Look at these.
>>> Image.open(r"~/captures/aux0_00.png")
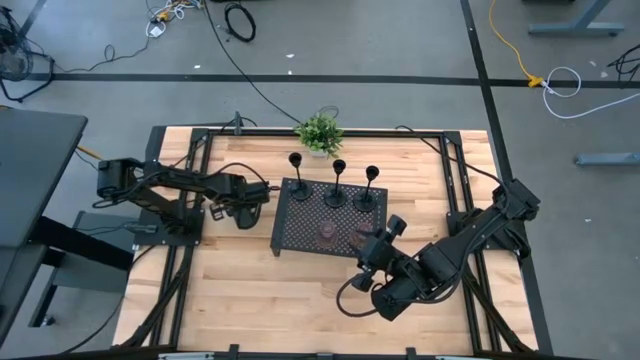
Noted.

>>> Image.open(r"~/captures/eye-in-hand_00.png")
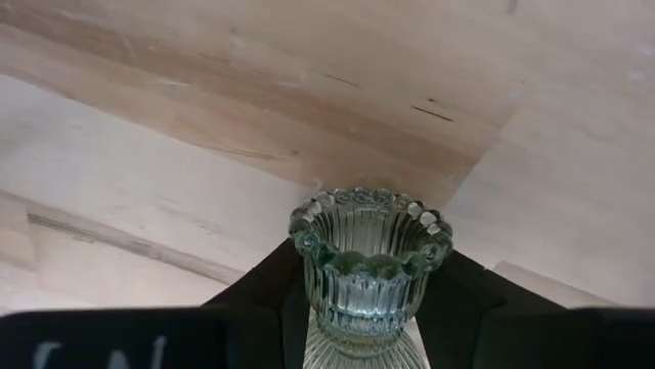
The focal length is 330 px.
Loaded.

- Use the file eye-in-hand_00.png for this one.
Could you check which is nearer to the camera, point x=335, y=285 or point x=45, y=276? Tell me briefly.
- Point x=335, y=285 is closest.
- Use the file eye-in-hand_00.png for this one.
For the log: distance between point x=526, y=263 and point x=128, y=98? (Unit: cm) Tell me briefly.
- Around 11.7 cm.
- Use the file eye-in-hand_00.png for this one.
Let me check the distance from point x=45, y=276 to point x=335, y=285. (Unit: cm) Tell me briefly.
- Approximately 11.2 cm.
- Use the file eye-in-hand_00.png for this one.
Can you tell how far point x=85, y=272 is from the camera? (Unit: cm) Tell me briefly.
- About 11.3 cm.
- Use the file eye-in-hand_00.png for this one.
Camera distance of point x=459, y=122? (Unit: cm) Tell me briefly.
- About 7.5 cm from the camera.
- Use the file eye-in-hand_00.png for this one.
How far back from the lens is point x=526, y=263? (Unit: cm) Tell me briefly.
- I'd estimate 9.9 cm.
